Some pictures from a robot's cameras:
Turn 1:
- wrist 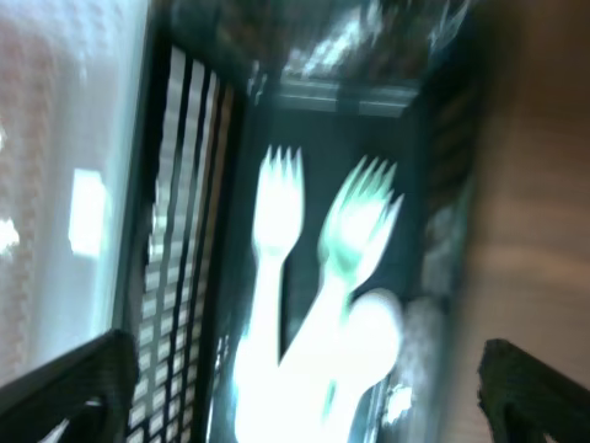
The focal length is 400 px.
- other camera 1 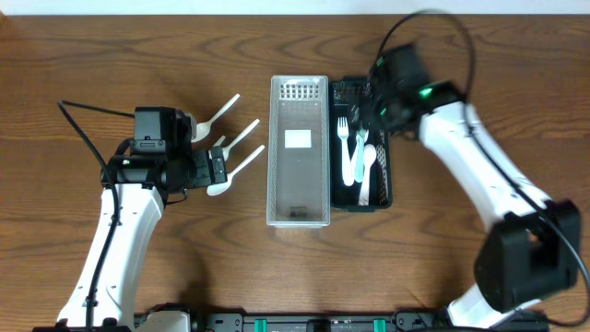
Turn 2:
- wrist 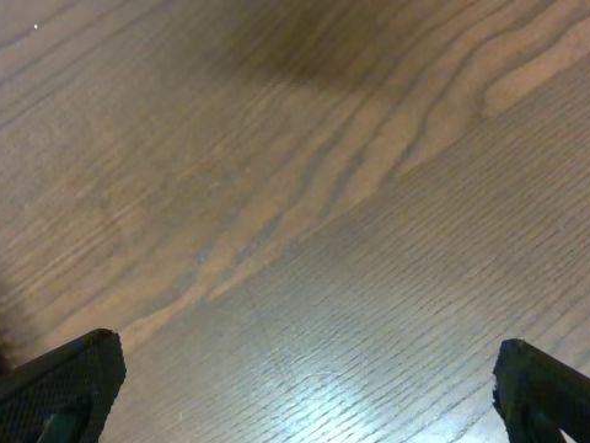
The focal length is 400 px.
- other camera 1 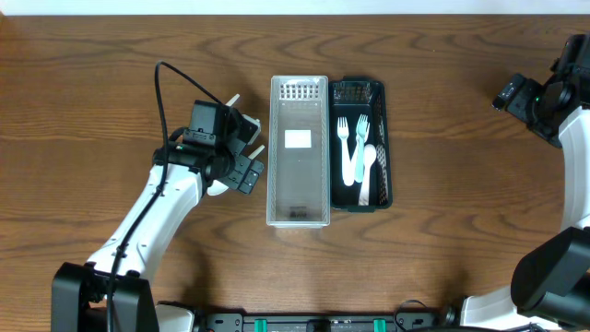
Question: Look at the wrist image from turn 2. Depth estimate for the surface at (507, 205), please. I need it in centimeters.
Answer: 25.2

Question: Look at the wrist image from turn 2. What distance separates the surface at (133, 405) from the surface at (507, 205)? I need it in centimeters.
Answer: 29.0

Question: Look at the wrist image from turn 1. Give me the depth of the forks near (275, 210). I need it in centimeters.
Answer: 22.9

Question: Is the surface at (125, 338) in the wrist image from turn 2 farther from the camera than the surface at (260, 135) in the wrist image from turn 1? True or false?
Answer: True.

